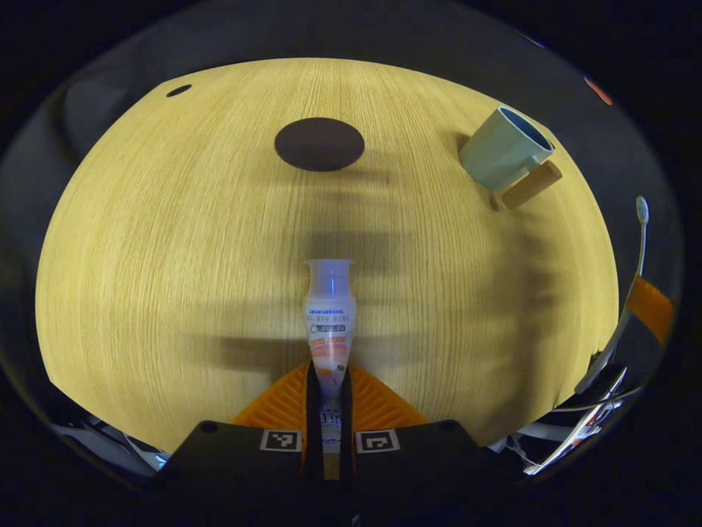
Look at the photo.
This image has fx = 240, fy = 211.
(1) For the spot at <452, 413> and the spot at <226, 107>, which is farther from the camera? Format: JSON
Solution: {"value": "spot at <226, 107>"}
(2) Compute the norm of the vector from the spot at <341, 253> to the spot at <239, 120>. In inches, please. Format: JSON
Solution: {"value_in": 7.2}
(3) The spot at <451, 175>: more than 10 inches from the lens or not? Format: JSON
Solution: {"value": false}
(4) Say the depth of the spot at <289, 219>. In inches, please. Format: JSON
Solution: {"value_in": 6.1}
